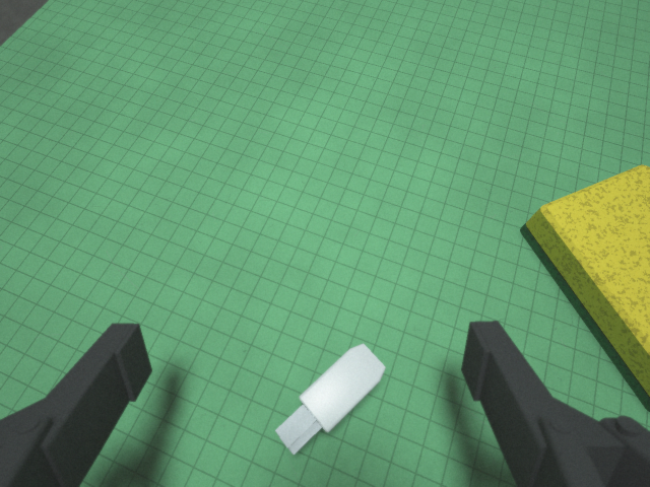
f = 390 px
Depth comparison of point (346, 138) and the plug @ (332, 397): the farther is point (346, 138).
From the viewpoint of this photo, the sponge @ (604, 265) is 16.7 centimetres away.
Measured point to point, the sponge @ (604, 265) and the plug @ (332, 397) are 12.8 centimetres apart.
